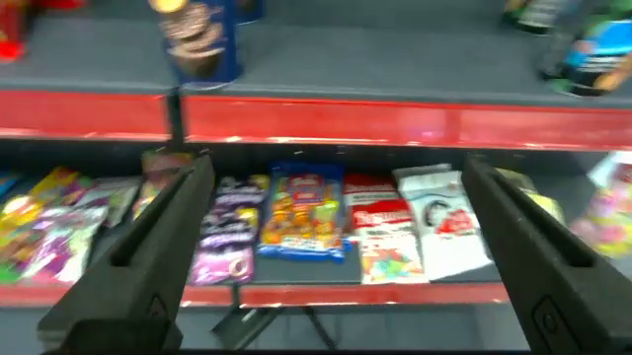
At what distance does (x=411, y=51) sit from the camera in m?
0.35

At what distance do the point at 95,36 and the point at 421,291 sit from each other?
25.10 inches

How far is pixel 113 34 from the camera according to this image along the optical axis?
35.1 centimetres

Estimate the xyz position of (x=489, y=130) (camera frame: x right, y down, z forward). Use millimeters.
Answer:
(162, -53, 303)

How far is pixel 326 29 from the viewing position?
1.230 feet

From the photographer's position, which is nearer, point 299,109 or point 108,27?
point 299,109

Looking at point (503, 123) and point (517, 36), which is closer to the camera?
point (503, 123)

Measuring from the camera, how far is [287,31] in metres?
0.37

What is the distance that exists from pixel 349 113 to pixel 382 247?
1.323 ft

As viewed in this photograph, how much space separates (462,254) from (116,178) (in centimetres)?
78.3

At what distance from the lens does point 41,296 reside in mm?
595

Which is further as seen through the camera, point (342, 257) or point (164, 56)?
point (342, 257)

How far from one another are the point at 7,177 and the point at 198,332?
0.59 metres

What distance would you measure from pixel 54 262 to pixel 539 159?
1089 millimetres

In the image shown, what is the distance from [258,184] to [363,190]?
23.7cm

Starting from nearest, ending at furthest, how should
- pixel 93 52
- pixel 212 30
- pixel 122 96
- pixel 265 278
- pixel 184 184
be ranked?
1. pixel 184 184
2. pixel 212 30
3. pixel 122 96
4. pixel 93 52
5. pixel 265 278

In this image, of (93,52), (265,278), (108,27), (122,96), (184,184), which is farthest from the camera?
(265,278)

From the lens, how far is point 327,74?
0.31m

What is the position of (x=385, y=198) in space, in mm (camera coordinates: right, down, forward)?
(147, 26, 697)

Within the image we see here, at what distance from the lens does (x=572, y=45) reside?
0.30 metres

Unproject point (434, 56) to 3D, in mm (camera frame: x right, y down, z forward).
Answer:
(126, -139, 343)

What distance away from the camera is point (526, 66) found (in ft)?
1.10

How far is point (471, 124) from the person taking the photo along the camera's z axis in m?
0.30
